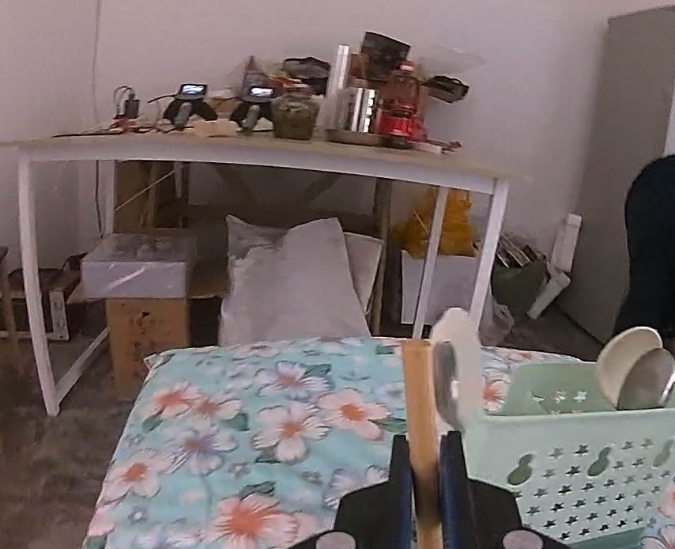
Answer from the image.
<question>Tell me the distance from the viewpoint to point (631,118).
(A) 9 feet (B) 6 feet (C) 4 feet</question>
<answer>B</answer>
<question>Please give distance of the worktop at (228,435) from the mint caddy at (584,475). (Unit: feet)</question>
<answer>1 foot.</answer>
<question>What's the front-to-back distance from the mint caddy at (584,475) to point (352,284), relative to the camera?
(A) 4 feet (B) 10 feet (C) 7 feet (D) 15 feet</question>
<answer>A</answer>
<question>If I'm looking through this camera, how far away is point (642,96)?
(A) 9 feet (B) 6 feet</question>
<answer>B</answer>
